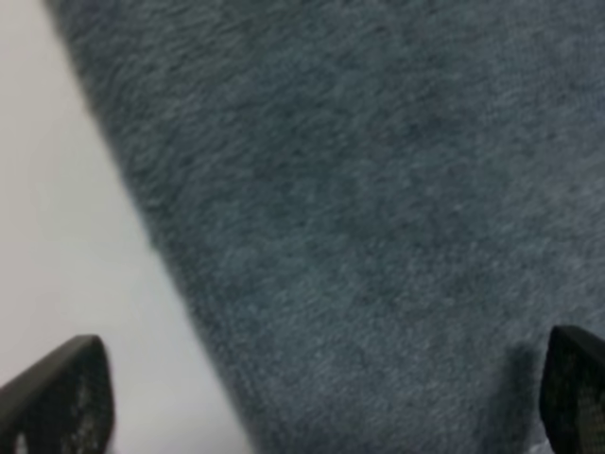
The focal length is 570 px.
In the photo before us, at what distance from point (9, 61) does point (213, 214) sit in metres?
0.047

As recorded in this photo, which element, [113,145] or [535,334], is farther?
[535,334]

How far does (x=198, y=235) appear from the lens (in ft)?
0.389

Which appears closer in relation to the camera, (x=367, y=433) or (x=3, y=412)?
(x=3, y=412)

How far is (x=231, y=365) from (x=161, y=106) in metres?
0.056

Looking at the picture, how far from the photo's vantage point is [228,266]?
12.0 cm

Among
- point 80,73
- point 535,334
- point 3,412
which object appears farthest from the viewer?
point 535,334

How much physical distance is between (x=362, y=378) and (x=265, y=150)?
55mm

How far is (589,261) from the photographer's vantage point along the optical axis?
135 mm

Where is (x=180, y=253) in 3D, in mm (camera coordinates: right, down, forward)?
(-26, 5, 119)

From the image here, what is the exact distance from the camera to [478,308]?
13.1cm

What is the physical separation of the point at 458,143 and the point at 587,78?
32 mm

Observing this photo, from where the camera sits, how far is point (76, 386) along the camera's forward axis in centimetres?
9.6

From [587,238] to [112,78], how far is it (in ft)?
0.357

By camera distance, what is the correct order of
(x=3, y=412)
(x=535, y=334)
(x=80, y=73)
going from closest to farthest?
1. (x=3, y=412)
2. (x=80, y=73)
3. (x=535, y=334)

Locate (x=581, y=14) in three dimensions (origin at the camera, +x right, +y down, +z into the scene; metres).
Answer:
(0.059, -0.045, 0.124)

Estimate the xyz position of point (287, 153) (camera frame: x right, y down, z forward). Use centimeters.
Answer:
(-0.3, -1.5, 11.8)

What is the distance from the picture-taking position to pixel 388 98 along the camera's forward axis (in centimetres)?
12.0

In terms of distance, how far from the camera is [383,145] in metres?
0.121

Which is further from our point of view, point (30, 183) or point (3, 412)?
point (30, 183)

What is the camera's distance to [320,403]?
12.7cm

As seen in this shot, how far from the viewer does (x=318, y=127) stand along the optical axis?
118mm

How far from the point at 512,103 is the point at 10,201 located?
10.5 centimetres
